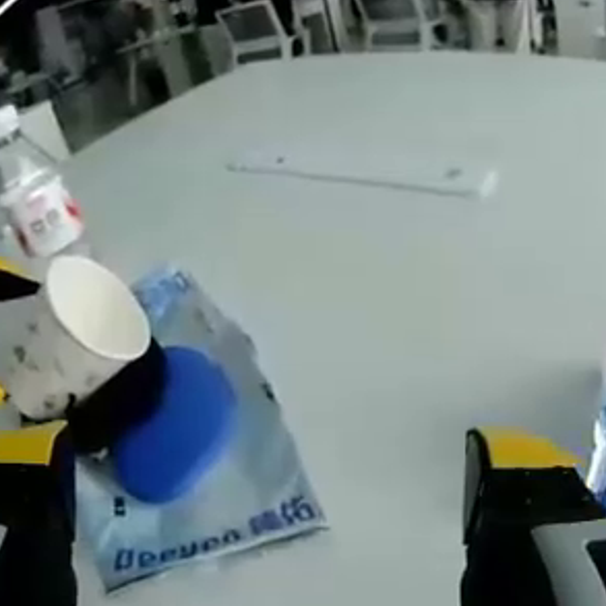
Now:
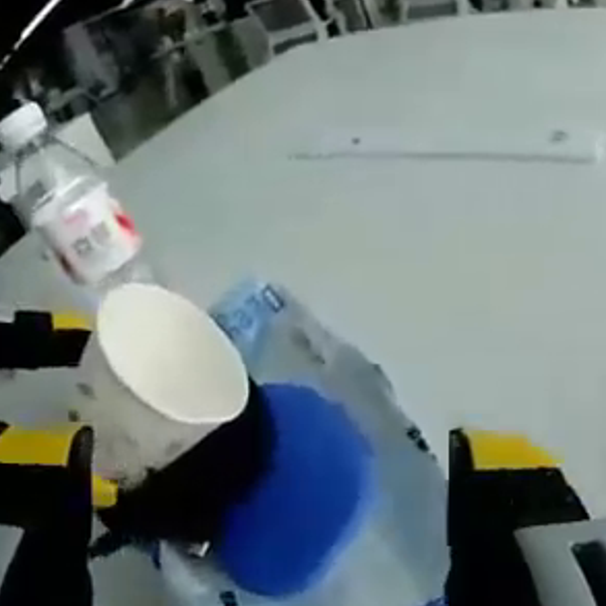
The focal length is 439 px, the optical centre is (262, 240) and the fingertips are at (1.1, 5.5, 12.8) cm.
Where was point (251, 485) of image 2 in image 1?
[146, 420]
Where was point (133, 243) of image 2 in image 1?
[77, 227]
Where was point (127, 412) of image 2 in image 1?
[61, 347]
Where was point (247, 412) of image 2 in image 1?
[147, 357]
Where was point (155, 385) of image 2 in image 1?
[85, 329]
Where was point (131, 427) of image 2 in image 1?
[62, 358]
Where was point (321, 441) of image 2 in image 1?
[201, 392]
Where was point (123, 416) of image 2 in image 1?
[57, 350]
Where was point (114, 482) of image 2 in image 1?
[47, 405]
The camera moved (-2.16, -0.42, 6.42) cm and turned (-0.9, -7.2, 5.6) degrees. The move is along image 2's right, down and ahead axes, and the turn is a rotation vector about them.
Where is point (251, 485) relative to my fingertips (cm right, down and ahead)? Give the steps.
In image 1: (146, 420)
Lens distortion: too large to triangulate
Depth by eye ≈ 16.4 cm
Right of the camera ≈ -0.5 cm
Down from the camera ≈ 10.3 cm
Offset = (right, down, depth) - fingertips = (-0.5, 10.3, 16.4) - (1.1, 5.5, 12.8) = (-1.6, 4.8, 3.6) cm
Would closing now pinch that exact spot? no
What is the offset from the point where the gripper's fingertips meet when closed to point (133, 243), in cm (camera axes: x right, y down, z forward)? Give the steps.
In image 1: (77, 227)
Lens distortion: small
Without the rotation = (77, 227) rotated by (0.9, 7.2, -5.6) degrees = (138, 236)
Parallax in y = 236 - 243 = -7 px, too small to triangulate
Depth by eye ≈ 27.4 cm
Right of the camera ≈ -8.3 cm
Down from the camera ≈ 0.1 cm
Offset = (right, down, depth) - fingertips = (-8.3, 0.1, 27.4) - (1.1, 5.5, 12.8) = (-9.4, -5.4, 14.6) cm
Would closing now pinch that exact spot? no
